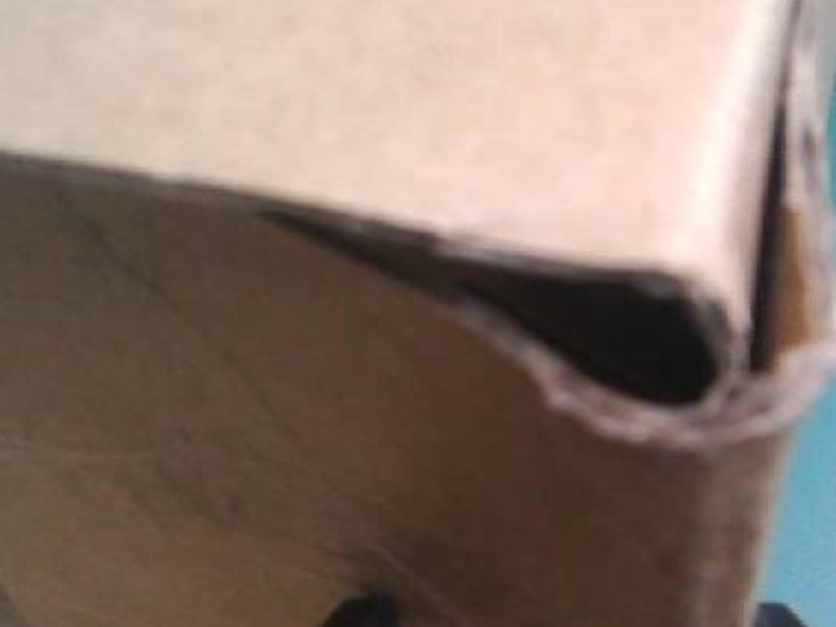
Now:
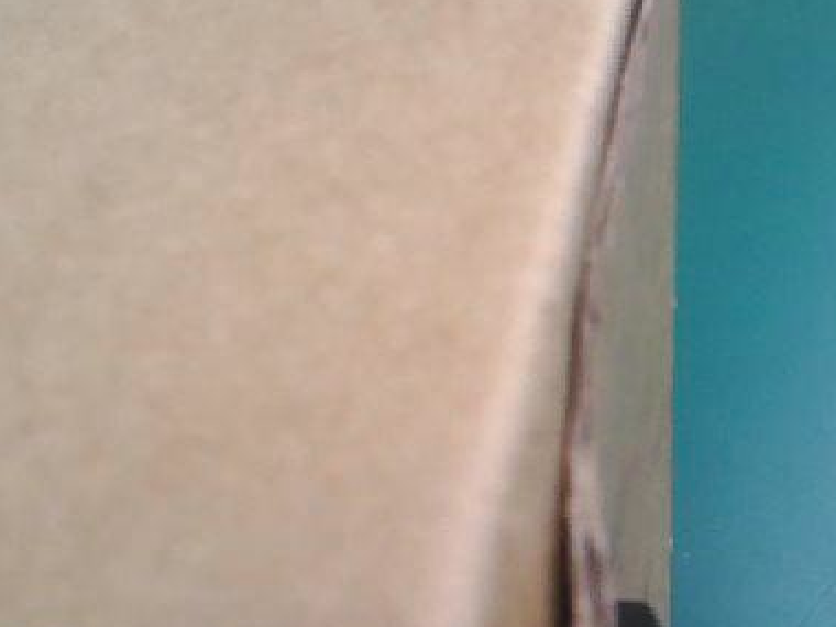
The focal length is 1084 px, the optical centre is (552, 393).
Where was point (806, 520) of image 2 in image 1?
[804, 507]
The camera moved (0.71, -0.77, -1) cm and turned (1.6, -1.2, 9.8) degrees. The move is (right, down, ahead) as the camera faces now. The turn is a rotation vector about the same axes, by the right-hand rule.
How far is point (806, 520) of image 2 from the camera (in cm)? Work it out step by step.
Match in image 1: (804, 507)
Lens distortion: small
Without the rotation = (804, 507) rotated by (-1.6, 1.2, -9.8) degrees = (847, 491)
Parallax in x = 847 - 806 = 41 px
Pixels from centre = 847 - 552 = 295 px
Depth = (focal length × move right - pixels from centre × move ahead) / parallax = (1084 × 0.71 - 295 × (-1)) / 41 = (769.64 - (-295)) / 41 = 1064.64 / 41 = 26.0 cm
